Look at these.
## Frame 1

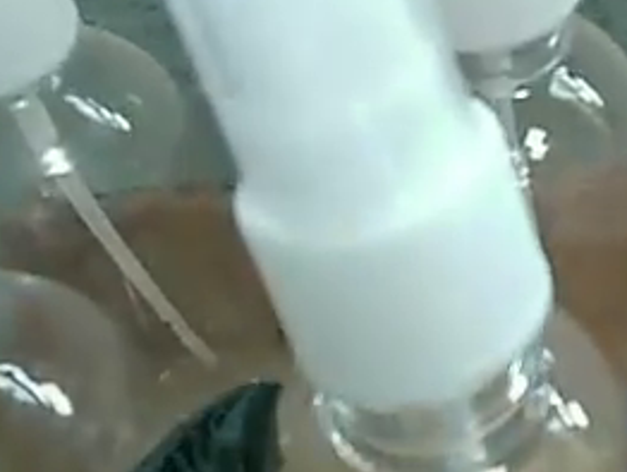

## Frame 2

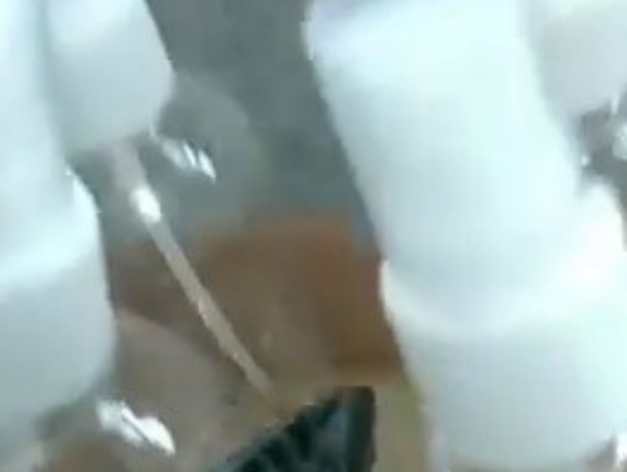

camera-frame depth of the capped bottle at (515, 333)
9.0 cm
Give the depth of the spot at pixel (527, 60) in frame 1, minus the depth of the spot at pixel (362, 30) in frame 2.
4.0 cm
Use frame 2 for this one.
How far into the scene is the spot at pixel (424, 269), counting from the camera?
9.0 cm
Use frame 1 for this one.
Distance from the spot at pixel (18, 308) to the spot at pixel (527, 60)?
6.1 cm
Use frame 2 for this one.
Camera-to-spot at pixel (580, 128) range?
12.9 cm
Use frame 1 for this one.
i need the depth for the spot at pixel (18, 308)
11.8 cm
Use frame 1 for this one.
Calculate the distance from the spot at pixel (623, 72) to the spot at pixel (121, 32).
20.6 cm
